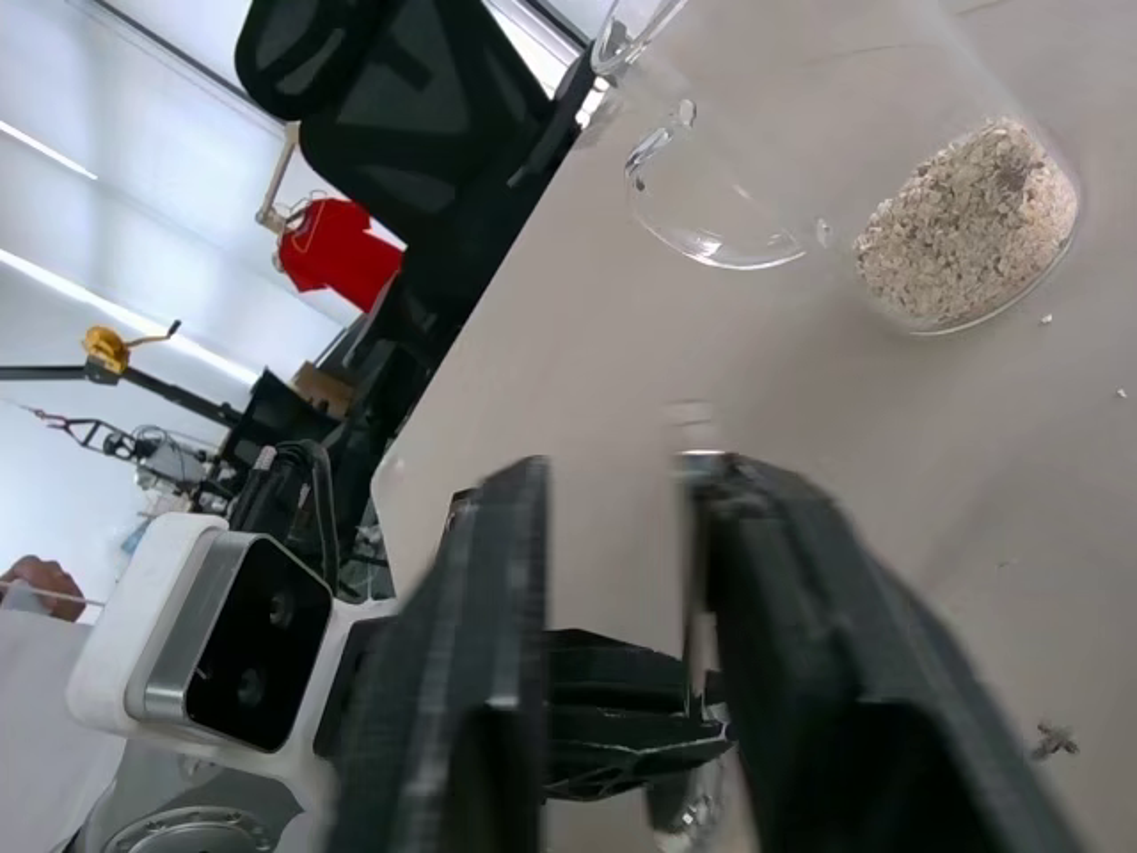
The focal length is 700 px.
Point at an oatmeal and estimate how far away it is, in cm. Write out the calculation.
Pixel: (969, 221)
Opposite edges: (911, 171), (1021, 292)
Span in pixels = √((1021 − 911)² + (292 − 171)²) = 164 px
Real span ≈ 4.5 cm
Depth = focal length × real span ÷ span in pixels = 700 × 4.5 ÷ 164 = 19.2 cm
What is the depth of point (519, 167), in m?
0.85
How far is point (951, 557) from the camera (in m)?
0.16
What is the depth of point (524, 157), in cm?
86.4
